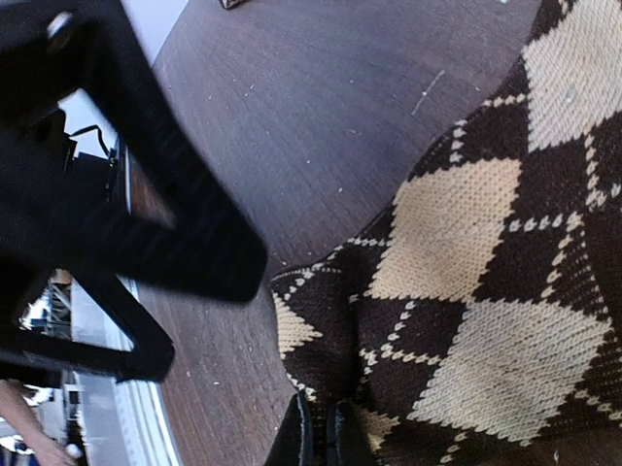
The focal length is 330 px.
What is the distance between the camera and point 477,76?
Roughly 83 mm from the viewpoint.
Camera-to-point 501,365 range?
Depth: 64 mm.
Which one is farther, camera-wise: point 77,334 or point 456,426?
Point 77,334 is further.
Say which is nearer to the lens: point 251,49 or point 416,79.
Point 416,79.
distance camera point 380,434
79 mm from the camera.
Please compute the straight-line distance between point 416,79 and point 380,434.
Estimated: 110 mm.
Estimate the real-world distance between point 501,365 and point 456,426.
Best guess: 19 mm.
